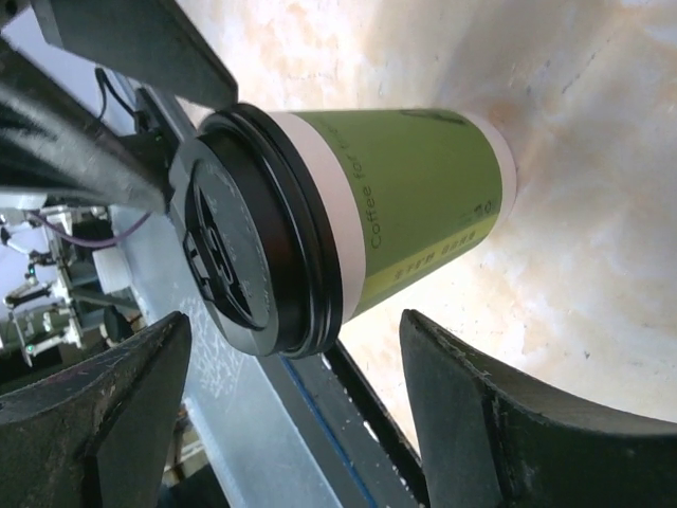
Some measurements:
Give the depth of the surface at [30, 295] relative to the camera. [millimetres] ~2753mm
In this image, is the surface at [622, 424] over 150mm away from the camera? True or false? false
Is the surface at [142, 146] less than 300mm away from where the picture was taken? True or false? false
